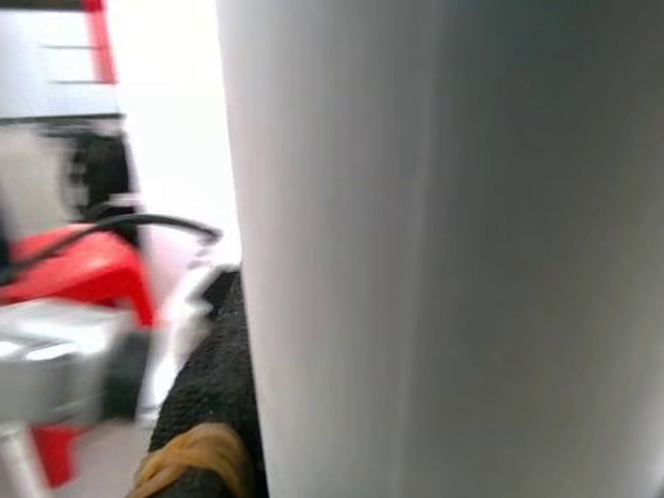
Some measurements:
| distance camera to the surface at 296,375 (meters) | 0.061 |
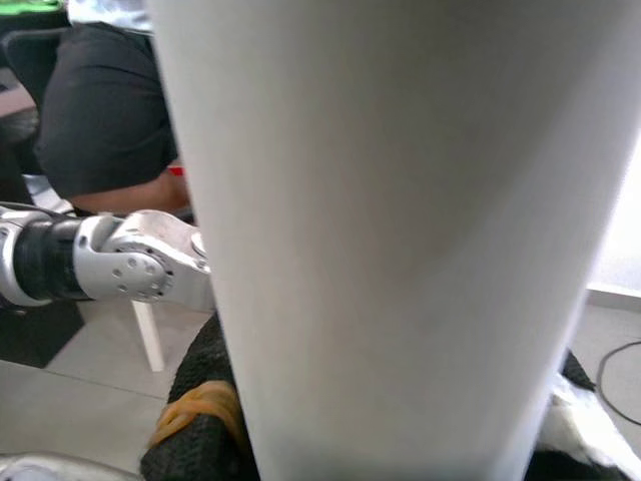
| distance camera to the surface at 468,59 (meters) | 0.041 |
